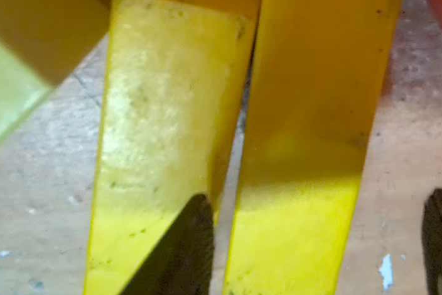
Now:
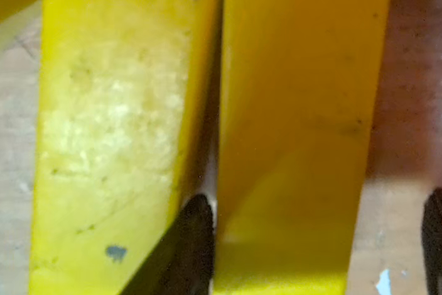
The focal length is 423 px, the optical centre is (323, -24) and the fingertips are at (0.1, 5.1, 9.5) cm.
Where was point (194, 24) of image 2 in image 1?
[236, 58]
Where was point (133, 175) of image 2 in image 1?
[180, 185]
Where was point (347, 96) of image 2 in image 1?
[353, 114]
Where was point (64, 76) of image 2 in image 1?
[125, 104]
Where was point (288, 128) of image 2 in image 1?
[309, 140]
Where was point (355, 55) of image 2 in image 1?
[362, 81]
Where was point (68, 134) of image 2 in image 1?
[127, 152]
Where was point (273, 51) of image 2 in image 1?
[299, 78]
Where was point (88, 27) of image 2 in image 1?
[147, 63]
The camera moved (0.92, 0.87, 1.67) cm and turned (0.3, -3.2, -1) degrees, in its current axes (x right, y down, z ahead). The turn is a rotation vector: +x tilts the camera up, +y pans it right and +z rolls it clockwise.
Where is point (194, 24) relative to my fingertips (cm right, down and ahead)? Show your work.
In image 1: (236, 58)
Lens distortion: small
With the camera's turn undone = (236, 58) rotated by (-0.3, 3.2, 1) degrees = (259, 58)
Disparity in x = 259 − 194 = 65 px
Pixels from centre = 259 − 323 = -64 px
Depth = (focal length × move right − pixels from centre × move ahead) / disparity = (423 × 0.92 − (-64) × 1.67) / 65 = (389.16 − (-106.88)) / 65 = 496.04 / 65 = 7.6 cm
Right of the camera = (x − centre x) × depth / focal length = (194 − 323) × 7.6 / 423 = -2.3 cm
Down from the camera = (y − centre y) × depth / focal length = (24 − (-24)) × 7.6 / 423 = 0.9 cm
Offset = (right, down, depth) − fingertips = (-2.3, 0.9, 7.6) − (0.1, 5.1, 9.5) = (-2.4, -4.2, -1.9) cm
Is that point where the fingertips would close? no
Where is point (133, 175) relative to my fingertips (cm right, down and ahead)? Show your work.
In image 1: (180, 185)
Lens distortion: small
With the camera's turn undone = (180, 185) rotated by (-0.3, 3.2, 1) degrees = (202, 182)
Disparity in x = 202 − 133 = 69 px
Pixels from centre = 202 − 323 = -121 px
Depth = (focal length × move right − pixels from centre × move ahead) / disparity = (423 × 0.92 − (-121) × 1.67) / 69 = (389.16 − (-202.07)) / 69 = 591.23 / 69 = 8.6 cm
Right of the camera ≈ -3.9 cm
Down from the camera ≈ 3.8 cm
Offset = (right, down, depth) − fingertips = (-3.9, 3.8, 8.6) − (0.1, 5.1, 9.5) = (-4.0, -1.3, -0.9) cm
Is that point where the fingertips would close? maybe
